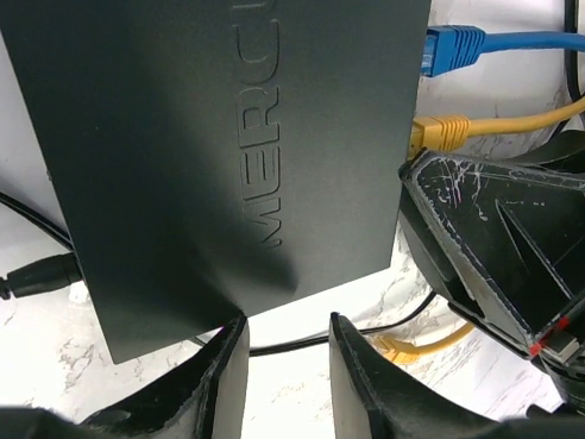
The black power plug located at (x=24, y=281): left or right of the hand?
A. right
B. left
B.

Please report the distance between the lens and the black power plug located at (x=24, y=281).
A. 9.9 inches
B. 5.2 inches
C. 36.8 inches
D. 19.1 inches
B.

